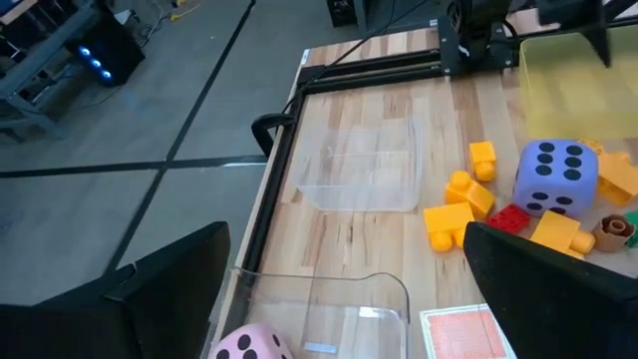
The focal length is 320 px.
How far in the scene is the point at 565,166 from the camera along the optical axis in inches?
15.29

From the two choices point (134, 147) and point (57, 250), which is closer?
point (57, 250)

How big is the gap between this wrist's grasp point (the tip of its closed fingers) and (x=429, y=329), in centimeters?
33.7

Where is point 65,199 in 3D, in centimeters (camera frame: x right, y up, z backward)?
(-177.9, -12.1, -222.0)

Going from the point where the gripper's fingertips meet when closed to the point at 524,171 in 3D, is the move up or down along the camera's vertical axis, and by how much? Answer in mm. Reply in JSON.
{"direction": "up", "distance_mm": 34}

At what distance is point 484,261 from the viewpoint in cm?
9.5

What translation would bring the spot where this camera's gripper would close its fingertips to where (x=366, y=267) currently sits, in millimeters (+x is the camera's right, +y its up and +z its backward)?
(56, -105, -361)

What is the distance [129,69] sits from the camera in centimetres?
312.2

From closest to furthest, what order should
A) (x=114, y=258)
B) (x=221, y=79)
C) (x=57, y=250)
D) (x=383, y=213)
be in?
(x=383, y=213)
(x=114, y=258)
(x=57, y=250)
(x=221, y=79)

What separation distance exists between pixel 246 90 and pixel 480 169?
2169 millimetres

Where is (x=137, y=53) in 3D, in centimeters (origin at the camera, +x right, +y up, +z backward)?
(-184.3, 129.4, -320.3)

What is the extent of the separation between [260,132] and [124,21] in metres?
3.593

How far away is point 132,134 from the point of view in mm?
2493

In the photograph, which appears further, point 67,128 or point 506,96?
point 67,128

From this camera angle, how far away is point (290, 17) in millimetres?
2880

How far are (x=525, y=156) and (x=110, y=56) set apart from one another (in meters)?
3.530

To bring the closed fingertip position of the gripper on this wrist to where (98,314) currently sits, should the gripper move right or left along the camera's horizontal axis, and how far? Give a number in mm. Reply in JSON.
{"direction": "left", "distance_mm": 47}

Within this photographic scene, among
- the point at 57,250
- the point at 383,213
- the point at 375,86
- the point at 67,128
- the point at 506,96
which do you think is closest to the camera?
the point at 383,213

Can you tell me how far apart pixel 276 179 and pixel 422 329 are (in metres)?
0.357

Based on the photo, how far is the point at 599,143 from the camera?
18.27 inches

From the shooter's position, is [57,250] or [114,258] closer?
[114,258]

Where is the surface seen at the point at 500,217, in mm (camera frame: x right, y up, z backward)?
(244, -48, -436)

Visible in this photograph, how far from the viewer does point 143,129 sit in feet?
8.159

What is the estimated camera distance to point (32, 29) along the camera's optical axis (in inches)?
103.46

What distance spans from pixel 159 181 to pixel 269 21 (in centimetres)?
181.5

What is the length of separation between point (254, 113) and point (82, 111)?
193.4 centimetres

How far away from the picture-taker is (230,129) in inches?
85.58
